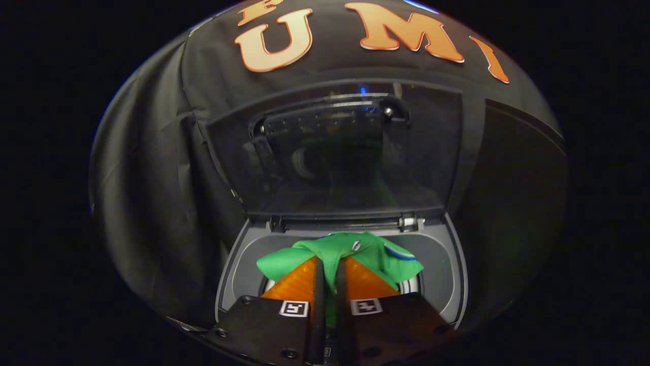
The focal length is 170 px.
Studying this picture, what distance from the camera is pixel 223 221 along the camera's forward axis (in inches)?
30.87

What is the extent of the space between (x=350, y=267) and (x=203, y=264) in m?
0.87

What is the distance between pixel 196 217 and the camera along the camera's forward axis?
58.8 centimetres

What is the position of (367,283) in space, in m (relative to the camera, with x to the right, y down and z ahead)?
(0.026, 0.072, 0.093)

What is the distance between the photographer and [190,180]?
538mm

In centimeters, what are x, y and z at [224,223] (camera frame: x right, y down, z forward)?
(-59.0, 21.9, 79.3)

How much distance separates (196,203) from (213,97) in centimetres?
54.9

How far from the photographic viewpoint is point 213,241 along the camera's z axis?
27.48 inches

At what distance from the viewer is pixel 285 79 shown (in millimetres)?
424

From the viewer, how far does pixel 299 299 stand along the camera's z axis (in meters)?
0.08

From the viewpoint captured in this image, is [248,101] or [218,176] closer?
[248,101]

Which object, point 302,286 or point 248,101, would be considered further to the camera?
point 248,101

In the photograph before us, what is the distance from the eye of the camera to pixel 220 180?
700 millimetres

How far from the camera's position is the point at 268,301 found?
0.209ft

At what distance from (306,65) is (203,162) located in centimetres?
62.6

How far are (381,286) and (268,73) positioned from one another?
0.67 meters
